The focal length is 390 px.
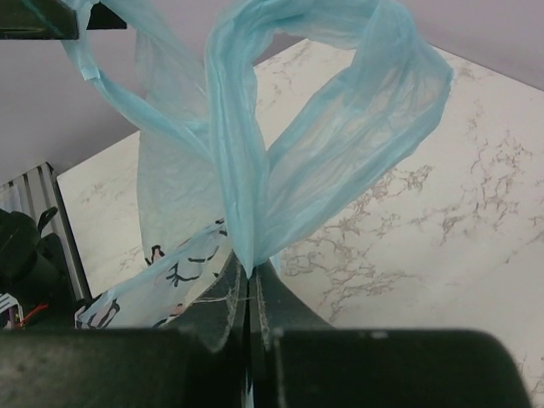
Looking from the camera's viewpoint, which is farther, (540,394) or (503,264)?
(503,264)

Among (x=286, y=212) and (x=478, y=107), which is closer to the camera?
(x=286, y=212)

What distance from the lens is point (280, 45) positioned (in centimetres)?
86.1

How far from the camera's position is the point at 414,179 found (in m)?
0.537

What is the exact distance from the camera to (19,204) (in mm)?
685

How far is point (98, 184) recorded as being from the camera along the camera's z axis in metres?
0.675

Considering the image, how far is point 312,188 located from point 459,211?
1.456 feet

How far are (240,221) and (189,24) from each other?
750 millimetres

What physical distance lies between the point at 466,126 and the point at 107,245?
559 mm

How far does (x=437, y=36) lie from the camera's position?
2.376 feet

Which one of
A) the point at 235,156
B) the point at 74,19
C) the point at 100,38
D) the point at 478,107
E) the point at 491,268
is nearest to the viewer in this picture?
the point at 235,156

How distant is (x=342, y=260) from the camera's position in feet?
1.583

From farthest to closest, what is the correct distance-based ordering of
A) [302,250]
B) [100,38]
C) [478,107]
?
[100,38] > [478,107] > [302,250]

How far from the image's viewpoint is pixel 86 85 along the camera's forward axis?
713 millimetres

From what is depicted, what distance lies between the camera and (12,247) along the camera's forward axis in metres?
0.448

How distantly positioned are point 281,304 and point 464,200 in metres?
0.474

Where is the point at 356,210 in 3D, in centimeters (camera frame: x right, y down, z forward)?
(11.1, 0.8, 52.5)

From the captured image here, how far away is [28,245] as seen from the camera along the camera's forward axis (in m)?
0.466

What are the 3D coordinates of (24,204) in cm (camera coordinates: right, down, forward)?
(-44.7, 0.0, 68.3)

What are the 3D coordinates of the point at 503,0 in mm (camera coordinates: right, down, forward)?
(342, -301, 588)

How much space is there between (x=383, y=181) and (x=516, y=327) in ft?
0.762

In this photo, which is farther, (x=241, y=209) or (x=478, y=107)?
(x=478, y=107)

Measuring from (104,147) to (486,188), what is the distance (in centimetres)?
69.8
